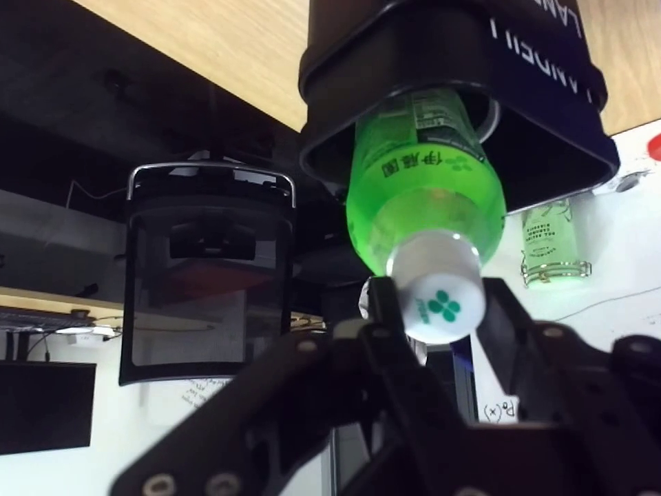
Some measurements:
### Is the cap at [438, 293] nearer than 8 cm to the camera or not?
no

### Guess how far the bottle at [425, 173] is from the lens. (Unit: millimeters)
183 mm

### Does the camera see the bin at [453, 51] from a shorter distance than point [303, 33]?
yes

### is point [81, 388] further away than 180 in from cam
no

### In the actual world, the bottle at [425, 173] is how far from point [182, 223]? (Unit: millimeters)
1495 mm

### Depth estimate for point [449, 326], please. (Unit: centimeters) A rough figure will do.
16 cm

